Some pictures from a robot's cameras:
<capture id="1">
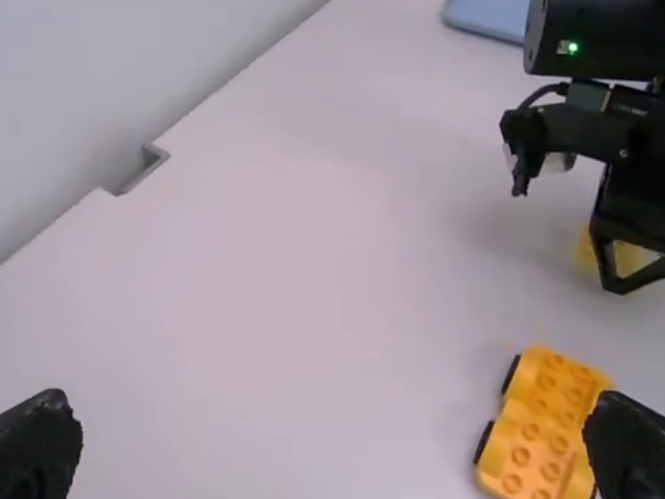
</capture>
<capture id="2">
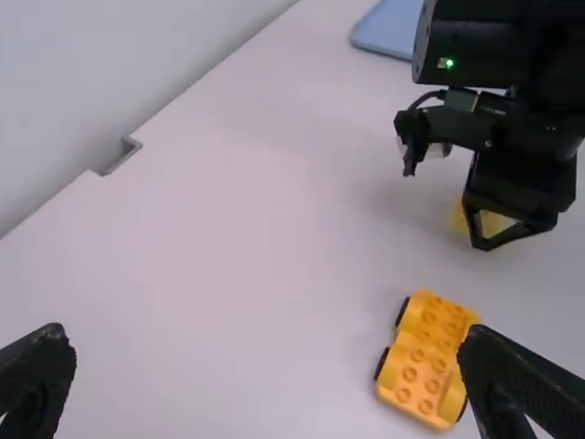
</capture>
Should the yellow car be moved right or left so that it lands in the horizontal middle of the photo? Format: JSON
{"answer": "left"}
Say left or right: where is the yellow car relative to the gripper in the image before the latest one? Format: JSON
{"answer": "right"}
